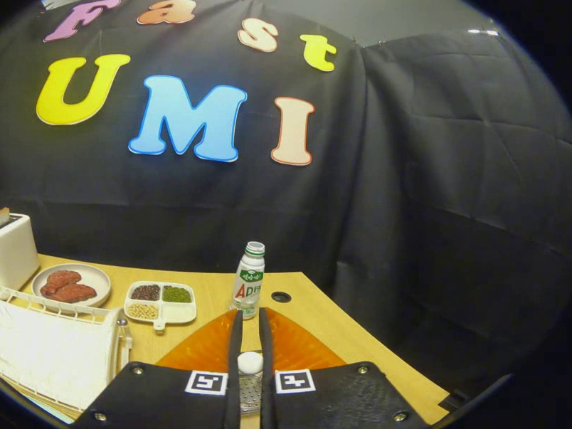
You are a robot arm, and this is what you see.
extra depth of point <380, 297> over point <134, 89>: 0.30 meters
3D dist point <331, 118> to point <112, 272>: 1.03 meters
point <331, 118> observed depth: 0.90 meters
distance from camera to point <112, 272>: 0.50 meters
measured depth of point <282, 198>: 0.87 meters
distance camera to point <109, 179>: 0.55 meters
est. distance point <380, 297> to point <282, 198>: 0.59 meters
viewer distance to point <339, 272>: 0.97 meters
